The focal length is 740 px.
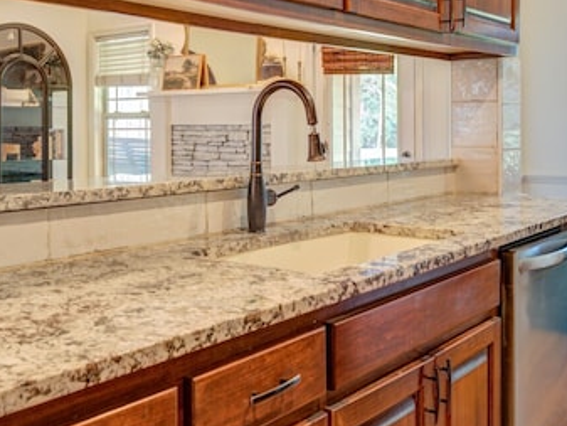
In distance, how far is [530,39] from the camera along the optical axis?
5537 millimetres

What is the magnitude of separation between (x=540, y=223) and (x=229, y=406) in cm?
144

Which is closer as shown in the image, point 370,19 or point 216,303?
point 216,303

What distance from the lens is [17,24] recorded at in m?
4.54

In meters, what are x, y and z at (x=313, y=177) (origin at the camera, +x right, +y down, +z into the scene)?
(0.10, -0.11, 2.41)

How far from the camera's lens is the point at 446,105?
3.28m

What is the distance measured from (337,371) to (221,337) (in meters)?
0.36

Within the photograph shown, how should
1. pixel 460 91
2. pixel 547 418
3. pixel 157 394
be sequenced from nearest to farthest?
pixel 157 394, pixel 547 418, pixel 460 91

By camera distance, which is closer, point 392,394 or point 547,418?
point 392,394

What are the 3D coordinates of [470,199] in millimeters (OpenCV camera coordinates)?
(740, -52, 2960)

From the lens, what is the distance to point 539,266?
7.10 feet

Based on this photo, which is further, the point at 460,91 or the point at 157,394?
the point at 460,91

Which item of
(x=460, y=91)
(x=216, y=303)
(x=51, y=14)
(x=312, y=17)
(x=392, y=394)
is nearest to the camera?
(x=216, y=303)

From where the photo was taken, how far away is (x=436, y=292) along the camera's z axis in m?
1.71

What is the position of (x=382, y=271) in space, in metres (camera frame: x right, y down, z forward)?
(0.20, 0.12, 1.51)

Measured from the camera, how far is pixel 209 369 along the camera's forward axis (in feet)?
3.65

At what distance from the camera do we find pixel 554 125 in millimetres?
5462

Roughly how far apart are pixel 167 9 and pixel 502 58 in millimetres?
1731

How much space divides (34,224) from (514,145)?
7.56 feet

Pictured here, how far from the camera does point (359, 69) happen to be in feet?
13.7

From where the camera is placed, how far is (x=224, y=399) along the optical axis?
113cm

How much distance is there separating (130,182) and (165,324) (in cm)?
80

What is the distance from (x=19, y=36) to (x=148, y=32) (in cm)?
78
